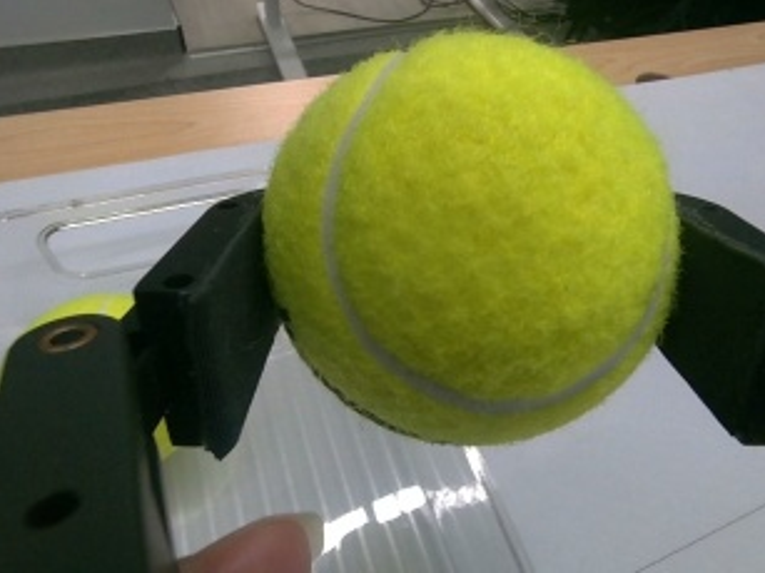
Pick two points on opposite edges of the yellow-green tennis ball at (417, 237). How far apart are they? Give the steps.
Actual span ≈ 6.7 cm
Endpoints: (265, 237), (676, 237)
Span in pixels = 676 − 265 = 411 px
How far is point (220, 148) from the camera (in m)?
0.346
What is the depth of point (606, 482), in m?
0.232
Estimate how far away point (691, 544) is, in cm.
22.0
